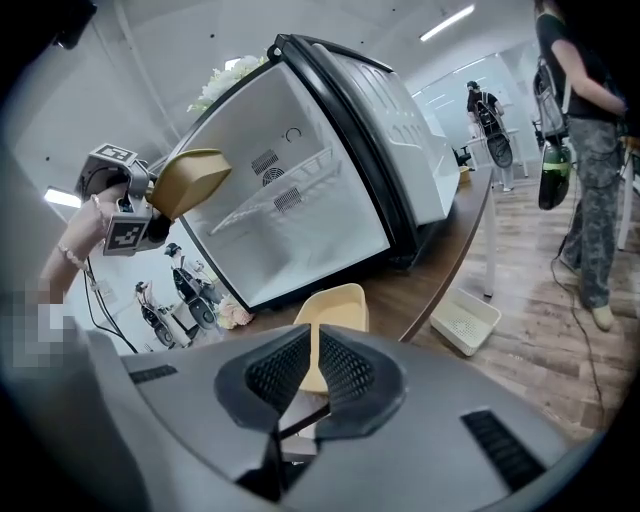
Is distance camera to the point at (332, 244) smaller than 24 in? Yes
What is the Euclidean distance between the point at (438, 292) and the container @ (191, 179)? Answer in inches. Looks like 15.5 in.
